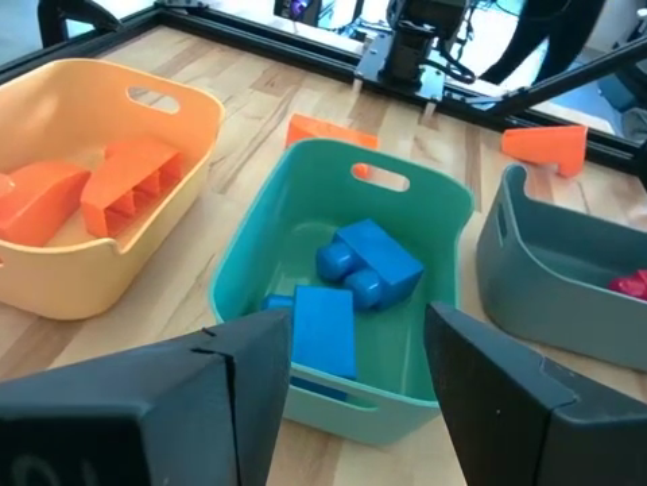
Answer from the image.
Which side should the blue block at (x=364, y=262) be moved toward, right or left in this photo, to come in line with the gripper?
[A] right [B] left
[B]
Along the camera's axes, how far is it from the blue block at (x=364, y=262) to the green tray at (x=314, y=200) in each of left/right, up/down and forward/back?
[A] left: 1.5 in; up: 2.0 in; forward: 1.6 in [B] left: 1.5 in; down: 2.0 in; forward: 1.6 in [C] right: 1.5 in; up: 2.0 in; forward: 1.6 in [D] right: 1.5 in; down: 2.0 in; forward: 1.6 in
[A]
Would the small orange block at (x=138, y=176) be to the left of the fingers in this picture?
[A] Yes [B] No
[A]
